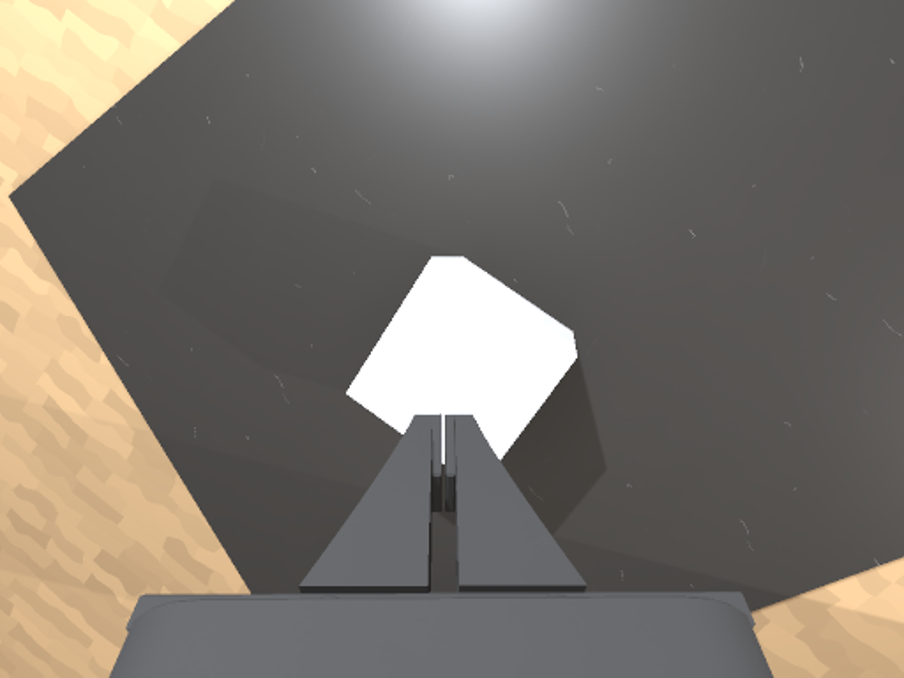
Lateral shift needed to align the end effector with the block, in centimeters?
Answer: 0.7 cm right.
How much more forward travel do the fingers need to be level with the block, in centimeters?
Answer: 5.8 cm.
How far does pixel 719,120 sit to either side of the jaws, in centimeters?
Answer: 11.2 cm right.
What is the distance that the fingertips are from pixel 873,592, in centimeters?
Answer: 23.3 cm.
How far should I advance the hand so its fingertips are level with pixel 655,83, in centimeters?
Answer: 14.9 cm.
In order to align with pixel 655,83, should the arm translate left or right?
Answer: Right.
